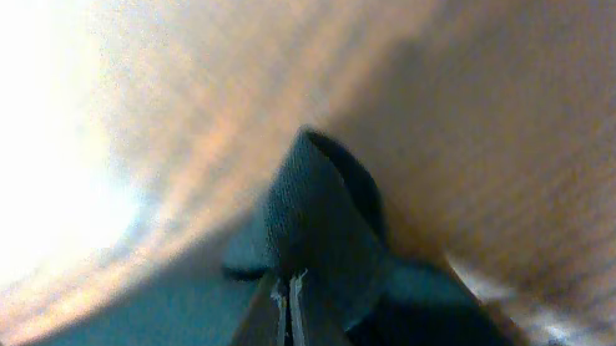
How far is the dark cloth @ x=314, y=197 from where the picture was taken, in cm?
15.0

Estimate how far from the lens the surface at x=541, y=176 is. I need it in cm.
11.6

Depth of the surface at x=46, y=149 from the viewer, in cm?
26.3

